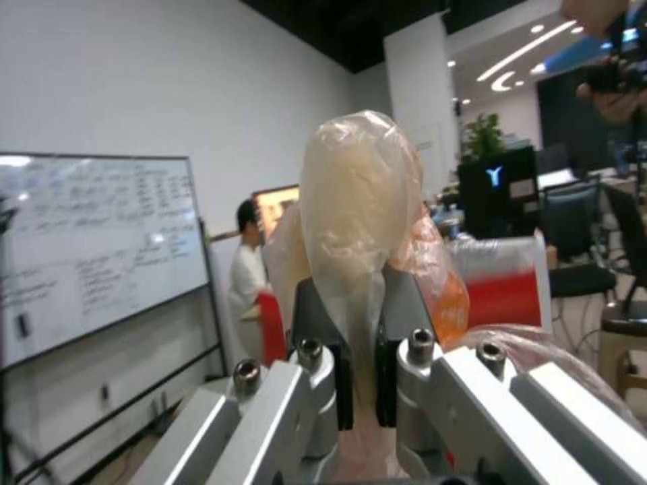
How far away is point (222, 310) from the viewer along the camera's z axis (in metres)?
3.07

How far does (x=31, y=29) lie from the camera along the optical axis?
2017 millimetres

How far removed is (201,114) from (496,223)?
8.701 ft

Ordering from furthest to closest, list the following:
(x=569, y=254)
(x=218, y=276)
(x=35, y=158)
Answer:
(x=218, y=276), (x=569, y=254), (x=35, y=158)

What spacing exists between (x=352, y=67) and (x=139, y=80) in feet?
14.42

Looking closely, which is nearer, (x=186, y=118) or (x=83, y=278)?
(x=83, y=278)

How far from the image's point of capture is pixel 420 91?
540.0cm

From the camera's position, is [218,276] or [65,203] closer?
[65,203]

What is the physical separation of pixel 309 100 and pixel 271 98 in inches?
37.47

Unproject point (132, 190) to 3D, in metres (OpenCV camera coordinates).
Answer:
(-1.370, -0.290, 2.367)

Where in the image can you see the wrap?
[358,223]

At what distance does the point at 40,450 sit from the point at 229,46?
10.001ft

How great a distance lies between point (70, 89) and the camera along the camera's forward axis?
2.17 m

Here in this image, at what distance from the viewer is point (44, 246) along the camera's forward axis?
6.158ft

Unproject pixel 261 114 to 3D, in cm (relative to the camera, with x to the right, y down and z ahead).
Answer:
(-71.5, -114.7, 387.8)

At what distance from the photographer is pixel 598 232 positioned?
7.840 ft

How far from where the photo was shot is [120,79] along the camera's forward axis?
97.05 inches

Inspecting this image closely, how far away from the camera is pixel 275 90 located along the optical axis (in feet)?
13.65
